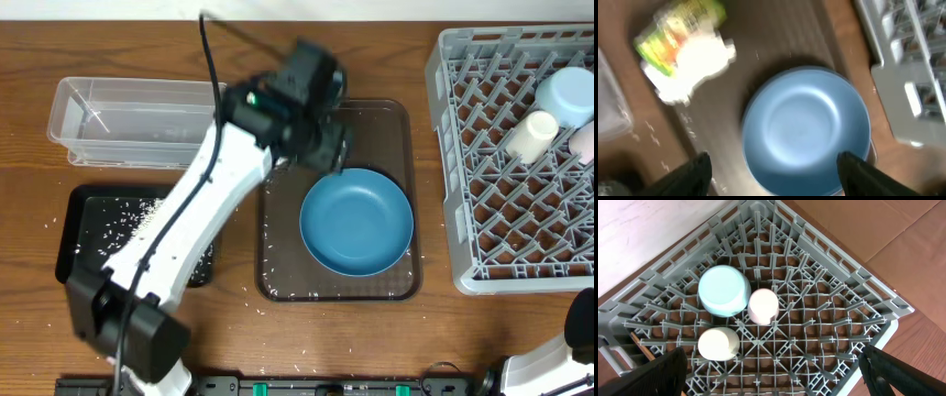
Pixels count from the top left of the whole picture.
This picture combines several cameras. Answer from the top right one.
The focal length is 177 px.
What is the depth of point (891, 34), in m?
0.267
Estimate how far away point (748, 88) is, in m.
0.291
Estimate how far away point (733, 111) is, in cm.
28.9
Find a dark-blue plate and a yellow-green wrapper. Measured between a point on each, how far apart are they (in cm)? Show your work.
Dark-blue plate: at (807, 128), depth: about 31.1 cm
Yellow-green wrapper: at (679, 32), depth: about 25.1 cm
Difference in the image plane: about 24.3 cm
Depth difference = 31.1 - 25.1 = 6.0 cm
Total distance = sqrt(difference in the image plane^2 + depth difference^2) = sqrt(24.3^2 + 6.0^2) = 25.0 cm
